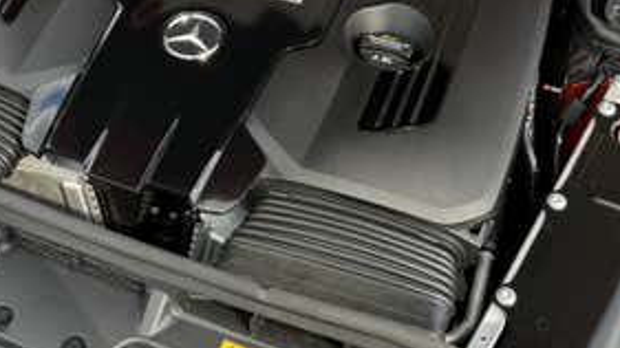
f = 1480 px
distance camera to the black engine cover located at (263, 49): 5.3 feet
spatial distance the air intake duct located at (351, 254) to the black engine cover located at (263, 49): 0.9 feet
